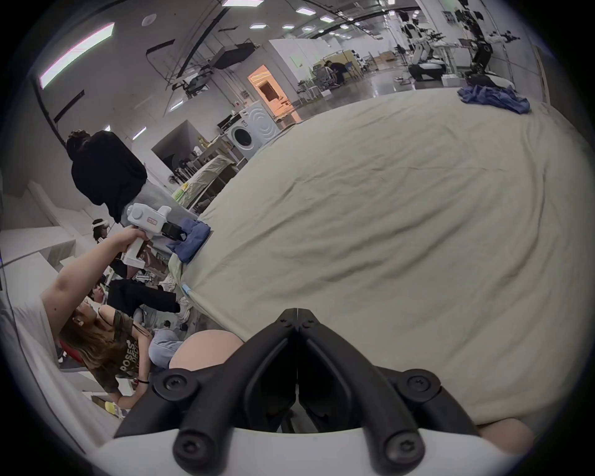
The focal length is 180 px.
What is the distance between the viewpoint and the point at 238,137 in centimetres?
257.0

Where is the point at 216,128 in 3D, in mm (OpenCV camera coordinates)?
(-3345, -4524, 5957)

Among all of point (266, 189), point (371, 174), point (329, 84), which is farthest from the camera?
point (329, 84)

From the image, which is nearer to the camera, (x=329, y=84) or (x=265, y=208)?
(x=265, y=208)

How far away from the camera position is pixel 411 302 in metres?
0.166

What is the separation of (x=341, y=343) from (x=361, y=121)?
0.725 m

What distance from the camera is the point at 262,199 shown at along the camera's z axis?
522mm

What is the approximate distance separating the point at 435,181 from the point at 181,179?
656.2 cm

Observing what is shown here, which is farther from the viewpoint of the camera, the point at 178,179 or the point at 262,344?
the point at 178,179

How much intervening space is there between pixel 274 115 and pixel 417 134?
792.7 centimetres

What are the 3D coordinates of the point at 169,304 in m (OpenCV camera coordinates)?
(-1.001, 0.518, 1.089)

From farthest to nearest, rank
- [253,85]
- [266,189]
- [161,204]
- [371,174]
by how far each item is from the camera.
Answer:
[253,85] > [161,204] > [266,189] > [371,174]

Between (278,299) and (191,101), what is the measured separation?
8505 mm

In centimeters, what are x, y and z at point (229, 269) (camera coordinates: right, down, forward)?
(-15.5, 7.1, 38.3)

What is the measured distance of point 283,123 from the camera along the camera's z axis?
168.65 inches

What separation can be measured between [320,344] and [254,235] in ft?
1.196

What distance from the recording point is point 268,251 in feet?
1.138

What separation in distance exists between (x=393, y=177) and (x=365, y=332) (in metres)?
0.273

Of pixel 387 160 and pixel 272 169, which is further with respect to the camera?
pixel 272 169

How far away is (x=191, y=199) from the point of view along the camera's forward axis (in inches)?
55.46

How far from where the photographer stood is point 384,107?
554 mm

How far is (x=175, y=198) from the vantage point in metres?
1.408

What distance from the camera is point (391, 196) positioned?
0.271m
